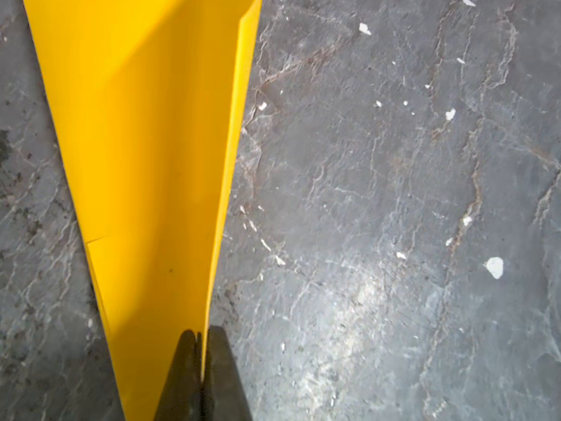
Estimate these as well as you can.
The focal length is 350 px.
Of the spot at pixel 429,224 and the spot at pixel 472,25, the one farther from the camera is the spot at pixel 472,25.
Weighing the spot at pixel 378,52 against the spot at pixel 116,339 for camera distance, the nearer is the spot at pixel 116,339.
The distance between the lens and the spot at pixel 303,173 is 5.1 inches.
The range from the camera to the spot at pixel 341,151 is 5.4 inches.
